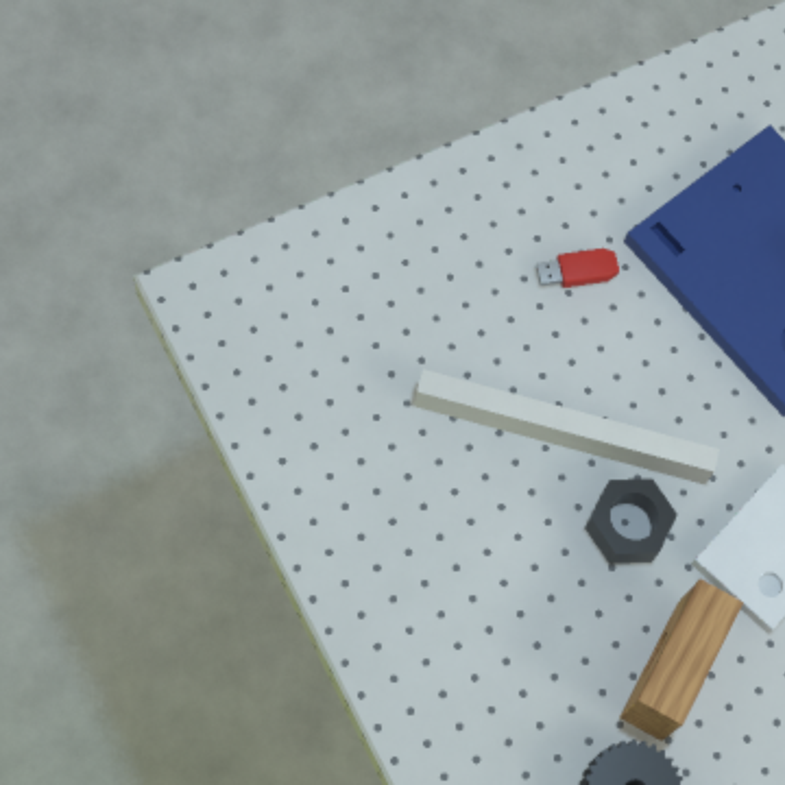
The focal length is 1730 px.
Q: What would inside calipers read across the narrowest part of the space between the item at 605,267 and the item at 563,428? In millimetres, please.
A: ~70 millimeters
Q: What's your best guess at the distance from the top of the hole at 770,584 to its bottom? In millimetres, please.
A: ~5 millimeters
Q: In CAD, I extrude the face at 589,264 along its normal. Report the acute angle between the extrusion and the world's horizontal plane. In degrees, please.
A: ~89°
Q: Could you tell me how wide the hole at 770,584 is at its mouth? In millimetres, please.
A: ~13 millimeters
